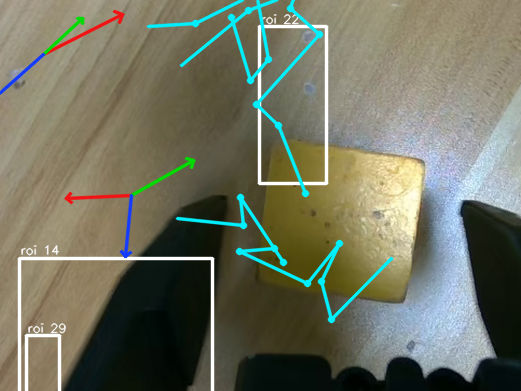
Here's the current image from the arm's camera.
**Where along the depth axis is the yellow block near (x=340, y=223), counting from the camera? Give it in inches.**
Approx. 4 inches.

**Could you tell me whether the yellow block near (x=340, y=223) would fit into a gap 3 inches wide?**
Yep.

